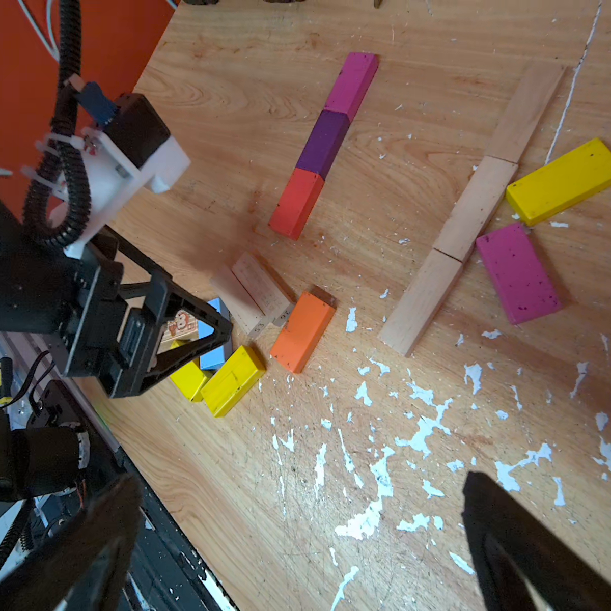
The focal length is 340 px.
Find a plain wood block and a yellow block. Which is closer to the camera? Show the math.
Plain wood block: at (436, 276), depth ≈ 25.1 cm
Yellow block: at (582, 172), depth ≈ 22.7 cm
Compare the depths: 22.7 < 25.1
Closer: yellow block
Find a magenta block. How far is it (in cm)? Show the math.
Position in the image: (524, 289)
Edge pixels: (496, 230), (537, 317)
Size in pixels = √((537 - 496)² + (317 - 230)²) = 96 px
Physical size ≈ 6.0 cm
Depth = focal length × physical size / size in pixels = 340 × 6.0 / 96 = 21.2 cm
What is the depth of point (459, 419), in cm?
23.5
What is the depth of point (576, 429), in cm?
20.7
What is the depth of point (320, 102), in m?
0.354
